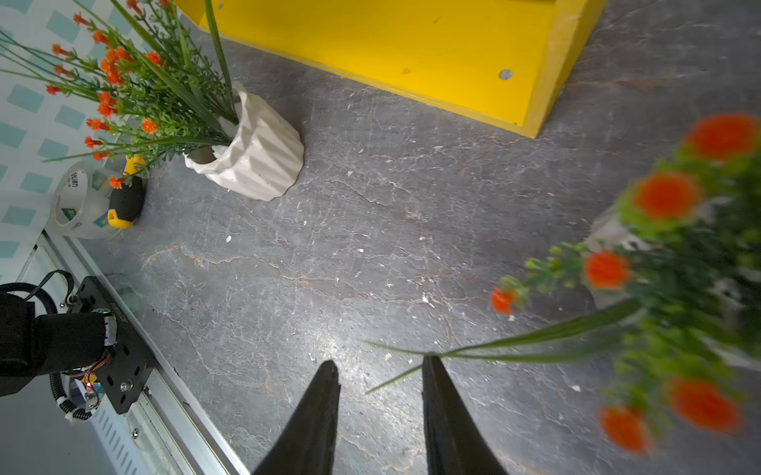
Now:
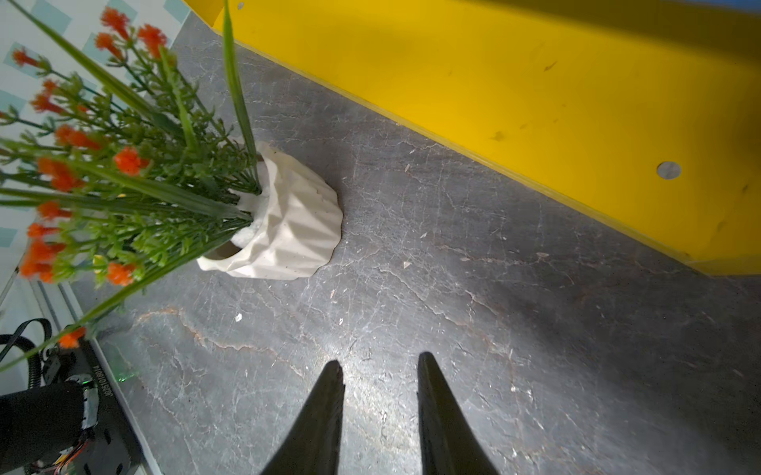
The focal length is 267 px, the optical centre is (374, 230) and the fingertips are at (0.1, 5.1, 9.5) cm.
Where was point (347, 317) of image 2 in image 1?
[309, 219]
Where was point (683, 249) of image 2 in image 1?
[514, 121]
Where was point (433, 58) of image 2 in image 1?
[363, 25]
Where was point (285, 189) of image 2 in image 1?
[254, 112]
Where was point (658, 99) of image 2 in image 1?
[499, 31]
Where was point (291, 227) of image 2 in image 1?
[260, 140]
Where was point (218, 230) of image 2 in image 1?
[205, 136]
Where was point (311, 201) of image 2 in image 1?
[276, 127]
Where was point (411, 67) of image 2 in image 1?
[348, 33]
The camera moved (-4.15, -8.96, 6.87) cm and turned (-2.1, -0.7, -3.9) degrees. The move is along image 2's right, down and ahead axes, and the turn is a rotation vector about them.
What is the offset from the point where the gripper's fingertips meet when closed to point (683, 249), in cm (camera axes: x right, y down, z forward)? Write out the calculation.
Match in image 1: (514, 121)
Lens distortion: small
With the camera's turn undone = (514, 121) rotated by (2.1, 0.7, 3.9) degrees = (528, 119)
Parallax in x = 528 - 683 = -155 px
Pixels from centre = 528 - 374 = 154 px
Depth = (focal length * move right - pixels from centre * move ahead) / parallax = (267 * (-4.15) - 154 * 6.87) / (-155) = (-1108.05 - 1057.98) / (-155) = -2166.03 / (-155) = 14.0 cm
Right of the camera = (x - centre x) * depth / focal length = (683 - 374) * 14.0 / 267 = 16.2 cm
Down from the camera = (y - centre y) * depth / focal length = (249 - 230) * 14.0 / 267 = 1.0 cm
Offset = (right, down, depth) - fingertips = (16.2, 1.0, 14.0) - (0.1, 5.1, 9.5) = (16.1, -4.1, 4.5) cm
If I closed now, would that point be between the fingertips? no
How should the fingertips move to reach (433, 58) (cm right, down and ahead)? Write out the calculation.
Match in image 1: (363, 25)
Lens distortion: small
With the camera's turn undone = (363, 25) rotated by (2.1, 0.7, 3.9) degrees = (381, 9)
Parallax in x = 381 - 433 = -52 px
Pixels from centre = 381 - 374 = 7 px
Depth = (focal length * move right - pixels from centre * move ahead) / parallax = (267 * (-4.15) - 7 * 6.87) / (-52) = (-1108.05 - 48.09) / (-52) = -1156.14 / (-52) = 22.2 cm
Right of the camera ~ 5.0 cm
Down from the camera ~ -13.3 cm
Offset = (right, down, depth) - fingertips = (5.0, -13.3, 22.2) - (0.1, 5.1, 9.5) = (4.9, -18.4, 12.7) cm
If I closed now, would that point be between the fingertips? no
